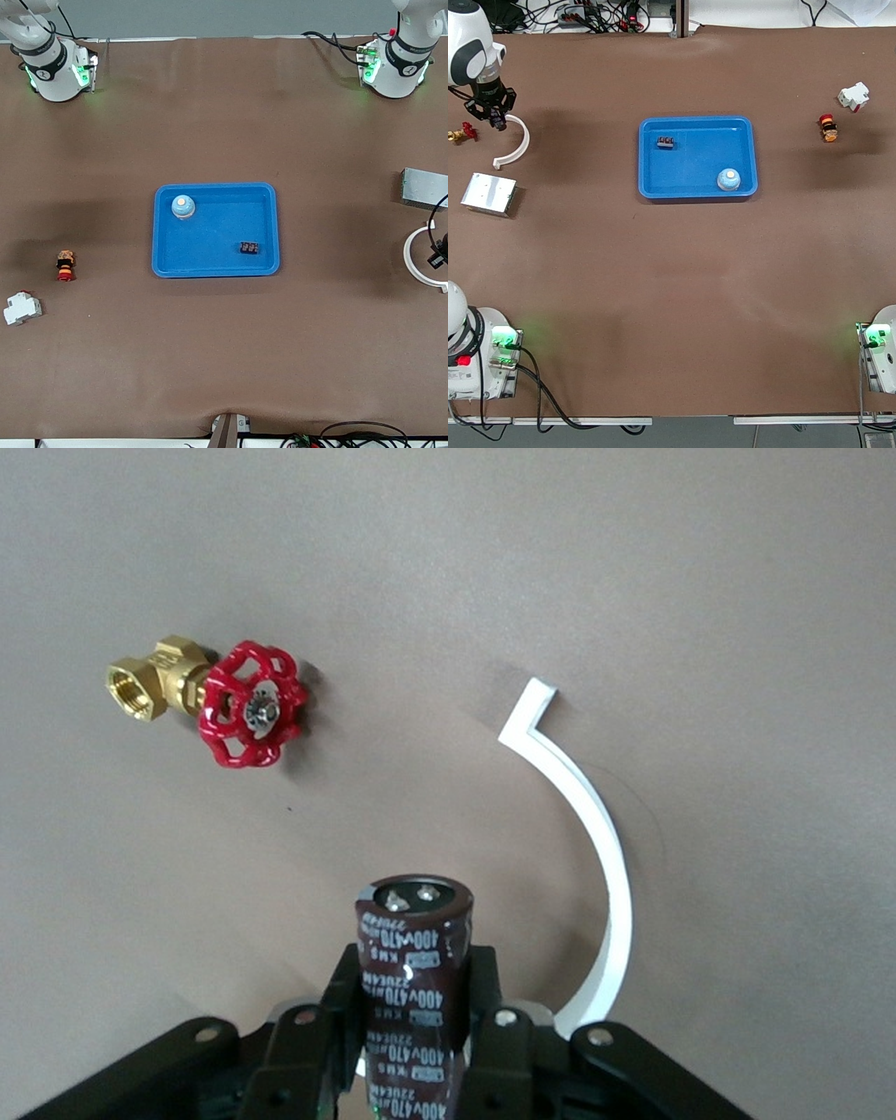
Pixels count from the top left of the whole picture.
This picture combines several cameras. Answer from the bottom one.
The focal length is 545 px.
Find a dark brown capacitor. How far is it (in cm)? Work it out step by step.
Location: (414, 973)
Endpoints: (365, 997), (466, 997)
Apparent span = 466 - 365 = 101 px
Real span: about 2.5 cm
Distance from the camera = focal length * real span / apparent span = 545 * 2.5 / 101 = 13.5 cm
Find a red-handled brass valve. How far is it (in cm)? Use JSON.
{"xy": [251, 705], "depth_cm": 20.7}
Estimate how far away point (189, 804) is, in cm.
26.0
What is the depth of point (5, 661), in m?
0.28
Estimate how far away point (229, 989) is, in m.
0.27
